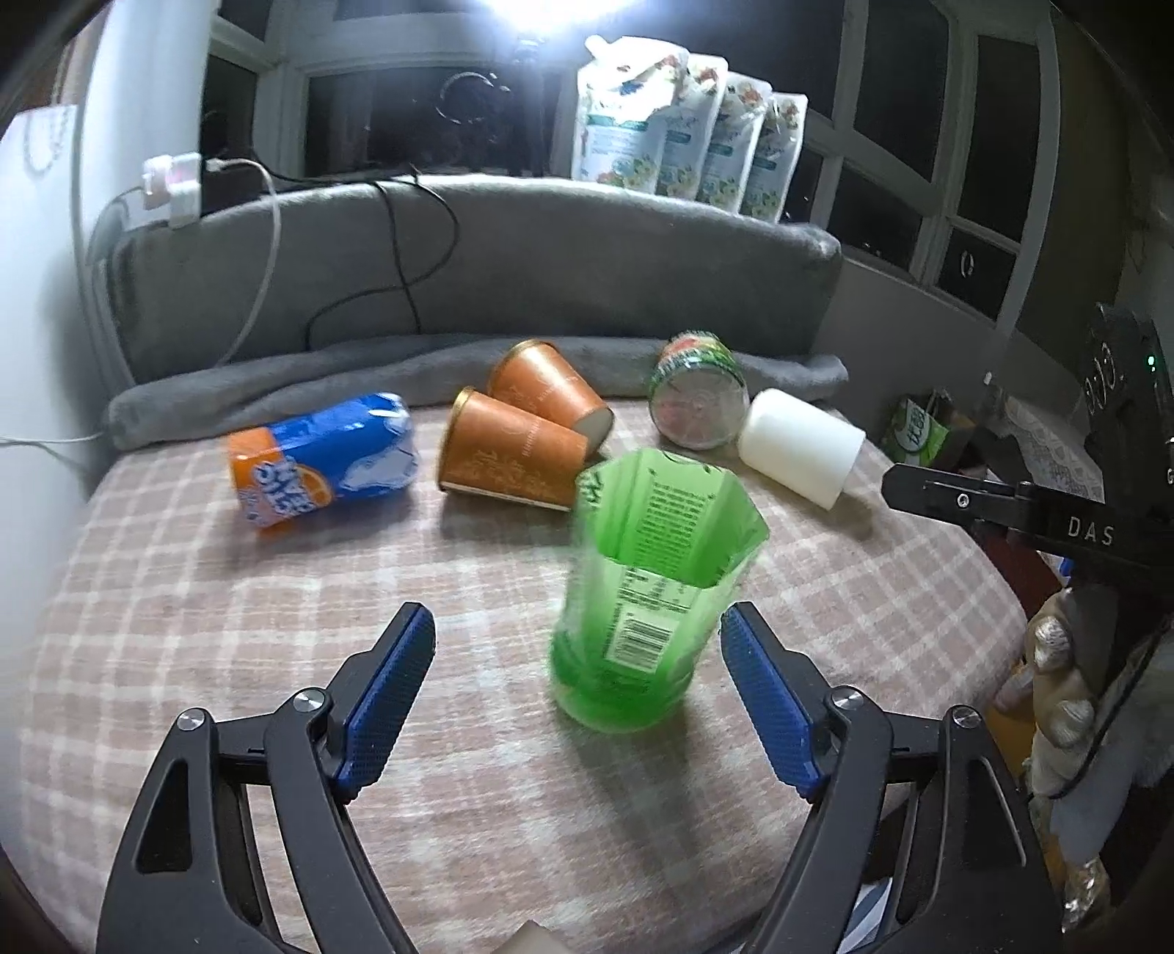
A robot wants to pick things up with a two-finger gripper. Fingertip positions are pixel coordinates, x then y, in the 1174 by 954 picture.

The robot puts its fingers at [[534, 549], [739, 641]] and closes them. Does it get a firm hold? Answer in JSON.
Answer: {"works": true}

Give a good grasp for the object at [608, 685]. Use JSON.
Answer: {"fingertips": [[539, 528], [762, 609]]}

